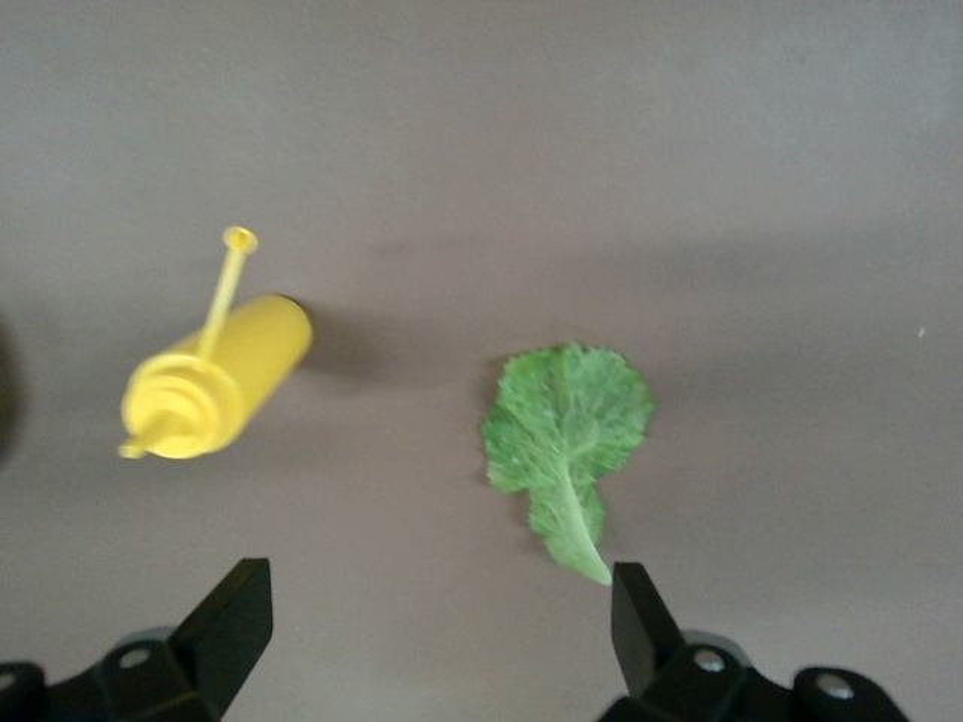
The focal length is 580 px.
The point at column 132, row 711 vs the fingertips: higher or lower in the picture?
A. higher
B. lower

B

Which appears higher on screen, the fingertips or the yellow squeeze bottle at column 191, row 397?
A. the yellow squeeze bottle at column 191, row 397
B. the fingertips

A

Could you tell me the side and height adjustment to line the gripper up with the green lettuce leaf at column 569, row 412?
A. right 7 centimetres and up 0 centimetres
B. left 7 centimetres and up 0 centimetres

A

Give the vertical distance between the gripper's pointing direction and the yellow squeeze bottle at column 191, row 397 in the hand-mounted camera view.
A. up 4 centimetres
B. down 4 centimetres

A

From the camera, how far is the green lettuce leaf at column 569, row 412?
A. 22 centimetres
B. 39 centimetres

B

